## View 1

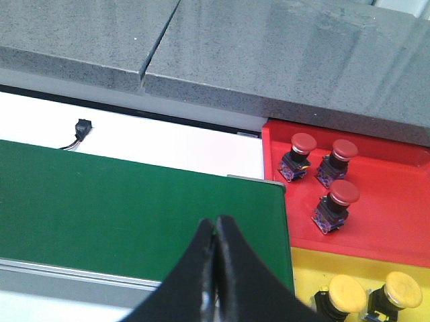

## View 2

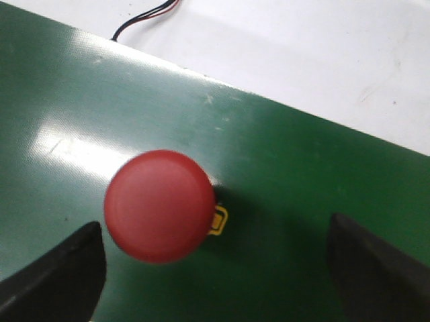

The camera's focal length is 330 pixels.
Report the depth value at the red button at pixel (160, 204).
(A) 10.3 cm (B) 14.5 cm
A
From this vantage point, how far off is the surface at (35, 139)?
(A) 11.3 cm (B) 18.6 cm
B
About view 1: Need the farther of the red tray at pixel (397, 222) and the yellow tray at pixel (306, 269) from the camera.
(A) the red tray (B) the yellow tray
A
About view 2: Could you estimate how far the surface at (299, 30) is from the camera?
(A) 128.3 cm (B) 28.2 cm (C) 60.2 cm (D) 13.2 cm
B
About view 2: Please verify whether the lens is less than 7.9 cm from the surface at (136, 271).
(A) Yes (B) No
B
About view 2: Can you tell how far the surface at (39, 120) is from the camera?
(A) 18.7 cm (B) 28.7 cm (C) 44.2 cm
A
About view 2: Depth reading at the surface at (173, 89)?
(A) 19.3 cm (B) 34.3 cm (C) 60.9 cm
A
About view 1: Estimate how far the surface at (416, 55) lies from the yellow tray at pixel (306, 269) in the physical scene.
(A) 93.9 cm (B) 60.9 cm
B
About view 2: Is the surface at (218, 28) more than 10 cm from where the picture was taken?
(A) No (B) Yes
B
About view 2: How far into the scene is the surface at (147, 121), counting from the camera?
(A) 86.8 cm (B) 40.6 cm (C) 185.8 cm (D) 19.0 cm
D
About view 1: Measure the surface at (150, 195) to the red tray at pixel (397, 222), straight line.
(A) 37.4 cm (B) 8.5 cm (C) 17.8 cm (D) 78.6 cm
A
